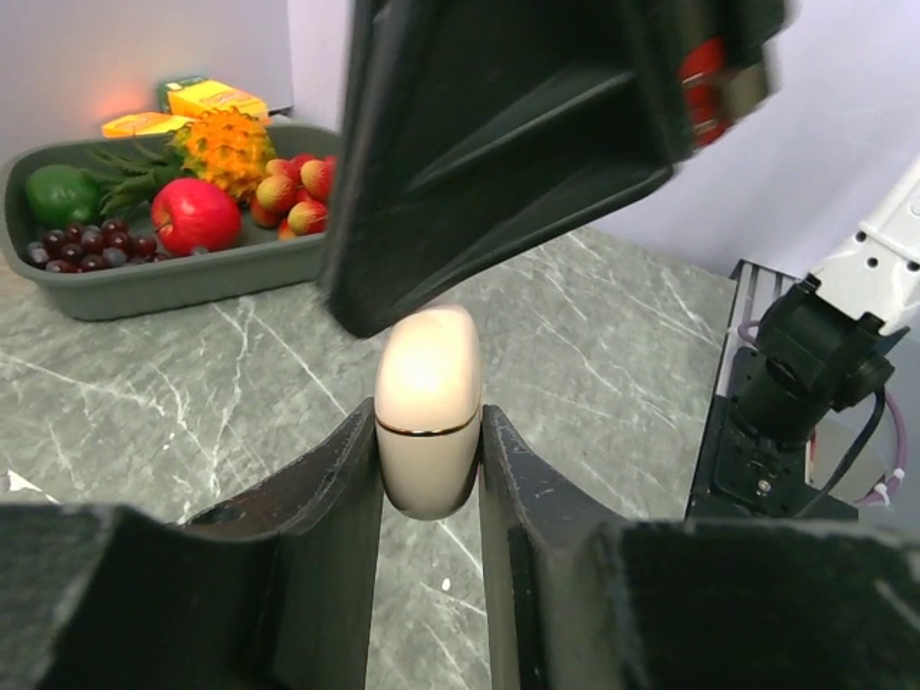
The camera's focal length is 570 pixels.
Figure out the length of the beige charging case. [mm]
Answer: 47
Set the gripper width for the beige charging case: how wide is it? [mm]
Answer: 23
Give me the range from the camera to the beige charging case. [mm]
Answer: 116
